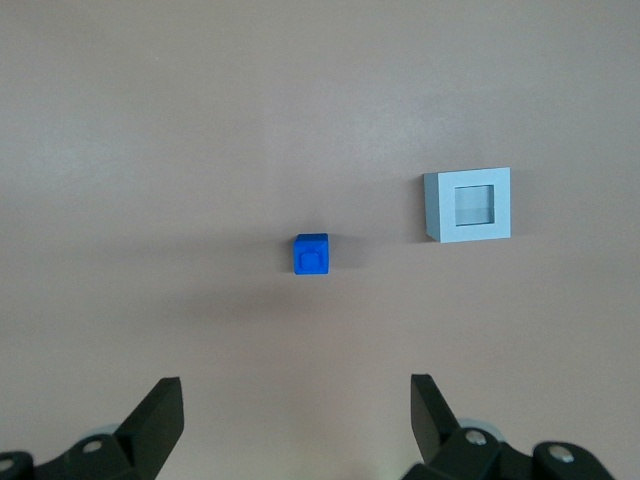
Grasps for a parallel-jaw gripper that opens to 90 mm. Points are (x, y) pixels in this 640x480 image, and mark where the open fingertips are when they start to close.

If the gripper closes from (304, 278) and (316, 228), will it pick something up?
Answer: Yes

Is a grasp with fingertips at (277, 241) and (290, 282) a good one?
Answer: No

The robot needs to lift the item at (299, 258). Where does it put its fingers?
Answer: [[288, 253], [336, 253]]

